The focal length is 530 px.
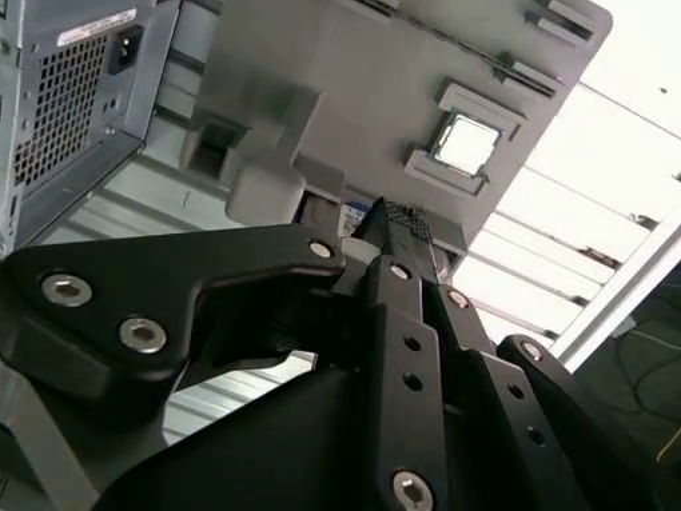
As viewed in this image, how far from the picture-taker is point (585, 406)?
0.107 m

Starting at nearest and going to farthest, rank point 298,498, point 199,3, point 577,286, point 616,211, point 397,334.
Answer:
point 298,498 → point 397,334 → point 199,3 → point 616,211 → point 577,286

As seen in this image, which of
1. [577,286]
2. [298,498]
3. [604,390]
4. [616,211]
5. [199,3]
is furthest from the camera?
[604,390]

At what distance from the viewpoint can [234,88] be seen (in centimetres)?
34.6

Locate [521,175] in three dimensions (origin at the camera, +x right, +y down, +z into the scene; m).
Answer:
(0.127, -0.056, 0.367)

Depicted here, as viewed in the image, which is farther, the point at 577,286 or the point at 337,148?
the point at 577,286

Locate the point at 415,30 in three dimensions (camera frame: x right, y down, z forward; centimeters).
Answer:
(4.6, -13.5, 31.6)

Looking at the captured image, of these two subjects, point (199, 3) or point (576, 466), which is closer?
point (576, 466)

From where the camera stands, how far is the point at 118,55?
296 millimetres

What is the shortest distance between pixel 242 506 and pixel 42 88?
0.233 metres

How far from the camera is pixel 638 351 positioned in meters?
1.447

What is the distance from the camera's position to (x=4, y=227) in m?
0.220

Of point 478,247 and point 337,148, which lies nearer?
point 337,148

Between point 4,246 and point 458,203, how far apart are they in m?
0.271

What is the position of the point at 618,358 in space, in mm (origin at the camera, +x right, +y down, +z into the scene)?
(793, 293, 1465)

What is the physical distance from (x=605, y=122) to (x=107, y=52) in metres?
0.306

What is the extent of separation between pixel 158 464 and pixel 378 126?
1.016 ft

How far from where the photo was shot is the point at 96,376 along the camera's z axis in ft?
0.224

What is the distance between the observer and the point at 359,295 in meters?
0.120

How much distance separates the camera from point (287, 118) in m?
0.352

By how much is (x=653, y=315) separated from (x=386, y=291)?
1.505m

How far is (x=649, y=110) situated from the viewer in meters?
0.339

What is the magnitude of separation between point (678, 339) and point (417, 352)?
1625 mm
